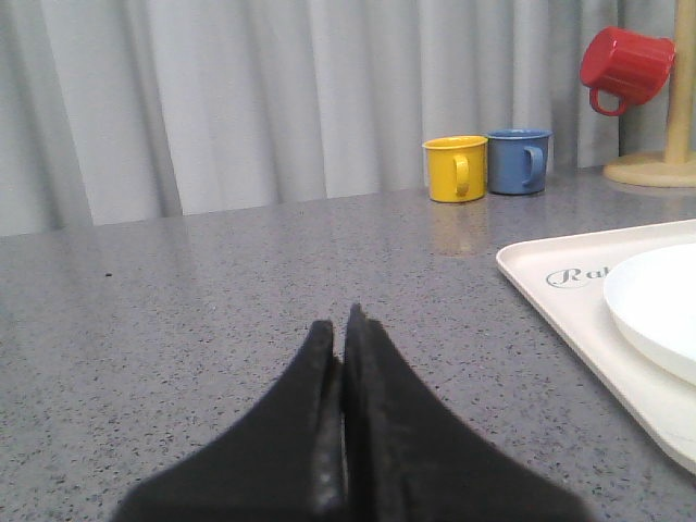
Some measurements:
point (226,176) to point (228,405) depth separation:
42 cm.
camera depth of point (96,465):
26 cm.
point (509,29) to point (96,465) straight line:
67 cm.
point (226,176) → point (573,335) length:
51 cm.
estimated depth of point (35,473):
26 cm.
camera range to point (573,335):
31 cm.
